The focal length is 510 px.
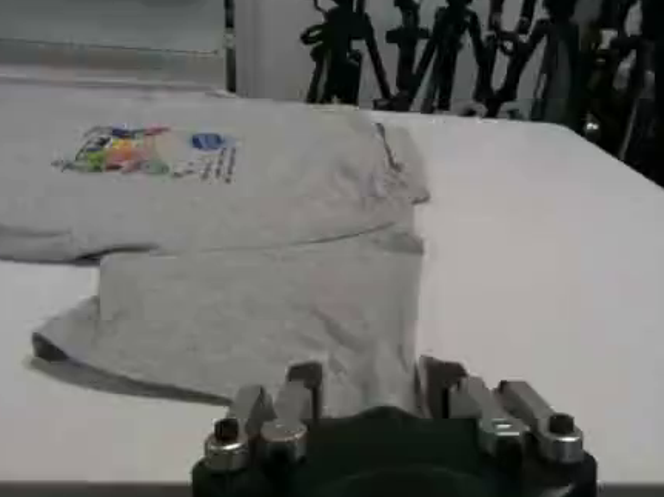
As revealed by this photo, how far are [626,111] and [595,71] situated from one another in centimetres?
15.3

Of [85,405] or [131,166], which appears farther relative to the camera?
[131,166]

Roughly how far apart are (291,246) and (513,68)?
1.24 meters

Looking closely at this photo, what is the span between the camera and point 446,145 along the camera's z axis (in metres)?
0.58

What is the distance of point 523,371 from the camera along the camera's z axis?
0.802ft

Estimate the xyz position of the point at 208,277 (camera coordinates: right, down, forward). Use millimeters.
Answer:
(-70, 17, 299)

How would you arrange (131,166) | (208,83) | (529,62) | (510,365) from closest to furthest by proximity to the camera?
(510,365) < (131,166) < (208,83) < (529,62)

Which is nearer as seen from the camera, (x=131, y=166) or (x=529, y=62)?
(x=131, y=166)

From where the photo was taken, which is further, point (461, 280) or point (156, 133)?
point (156, 133)

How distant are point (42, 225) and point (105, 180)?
82mm

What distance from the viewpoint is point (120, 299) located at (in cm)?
27.1

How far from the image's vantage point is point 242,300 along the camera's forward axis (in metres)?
0.28

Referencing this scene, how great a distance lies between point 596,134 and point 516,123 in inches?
23.47

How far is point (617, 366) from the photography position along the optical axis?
250 mm

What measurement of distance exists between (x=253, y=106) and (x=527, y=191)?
355 millimetres

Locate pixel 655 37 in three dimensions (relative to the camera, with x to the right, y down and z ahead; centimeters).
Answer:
(81.5, -53.1, 124.3)

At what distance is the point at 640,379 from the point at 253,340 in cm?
19.4

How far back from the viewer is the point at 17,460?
0.617ft

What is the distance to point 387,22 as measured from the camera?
154.0cm

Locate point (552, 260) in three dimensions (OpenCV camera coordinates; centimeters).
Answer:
(15.6, 0.9, 35.1)

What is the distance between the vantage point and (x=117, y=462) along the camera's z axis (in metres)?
0.19

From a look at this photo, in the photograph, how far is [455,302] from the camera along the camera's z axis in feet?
0.98

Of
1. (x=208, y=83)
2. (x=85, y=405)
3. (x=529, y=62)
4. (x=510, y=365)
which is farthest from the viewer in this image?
(x=529, y=62)
